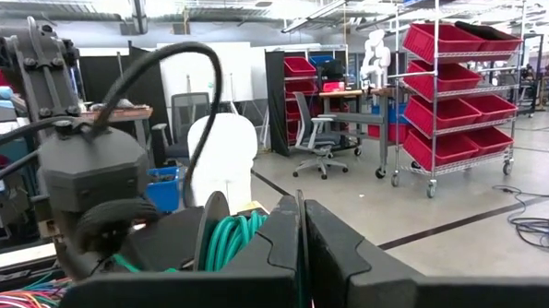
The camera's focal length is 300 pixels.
Question: How far would I have to move to get from the point at (20, 221) to the point at (266, 101) in a straight line, in meters?
Answer: approx 3.65 m

Question: i need the depth for the point at (402, 203)
[meters]
Answer: Around 2.64 m.

Question: Need depth of the point at (469, 185) from the camera. [meters]
Answer: 2.90 m, roughly.

Question: Distance of the point at (402, 203) relative to the point at (288, 306), in meters?
Answer: That's roughly 2.87 m.

Question: From this vantage point, how far off is the point at (318, 302), in meters?
Answer: I'd say 0.08 m.

Question: Next, the distance between the point at (464, 63) and the point at (469, 185). [meters]
Answer: Roughly 1.20 m.

